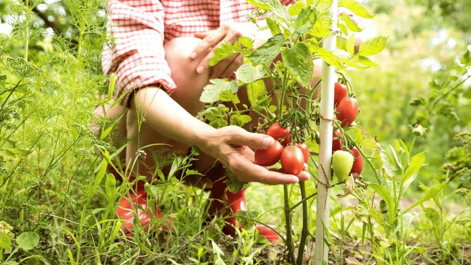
Question: Camera distance of the tomato cluster at pixel (347, 118)? Round it.
Answer: 117 centimetres

Question: Okay, pixel (131, 59) versus the green tomato at pixel (342, 164): which one's closer to the camera?
Answer: The green tomato at pixel (342, 164)

Question: Could you estimate how far the red tomato at pixel (347, 110) is from the camera? Round it.
Answer: 116 centimetres

Question: What's the range from the camera to pixel (274, 154)? Round it.
Answer: 110 centimetres

Question: How far does the tomato cluster at pixel (347, 118) sit from the green tomato at pixel (342, 164)? Round it.
Answer: 10 centimetres

